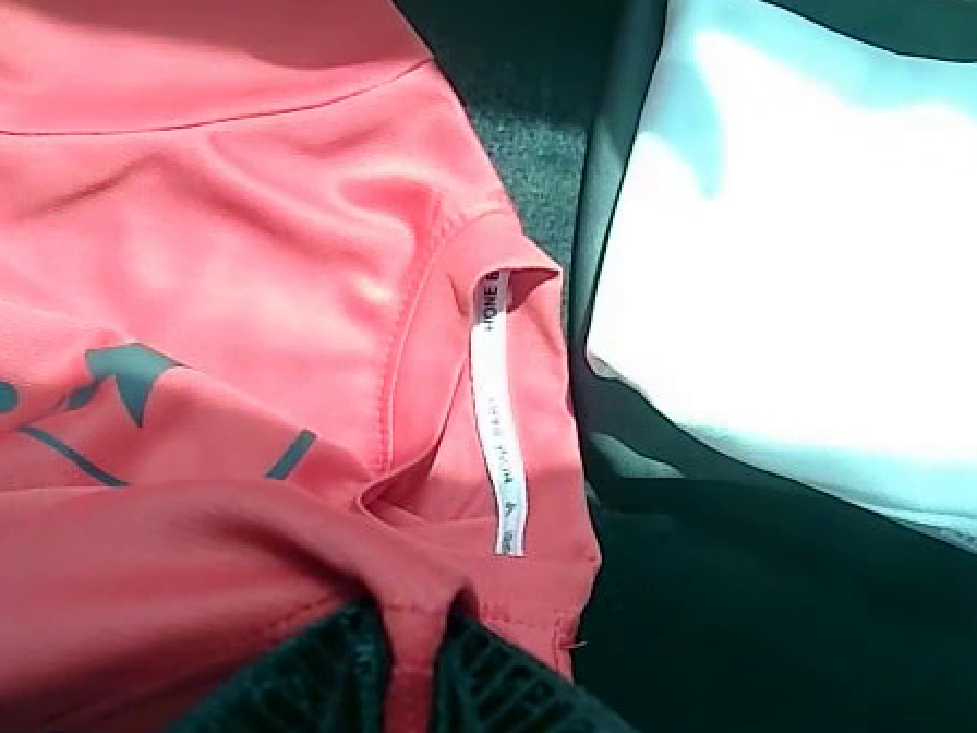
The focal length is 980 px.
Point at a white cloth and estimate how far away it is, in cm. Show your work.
Pixel: (873, 278)
Edges: (859, 504), (931, 59)
Apparent size = sqrt((931 - 859)^2 + (504 - 59)^2) = 451 px
Physical size ≈ 13.1 cm
Depth = focal length * physical size / apparent size = 980 * 13.1 / 451 = 28.5 cm
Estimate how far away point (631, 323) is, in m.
0.27
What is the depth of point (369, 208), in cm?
24.9
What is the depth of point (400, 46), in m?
0.26
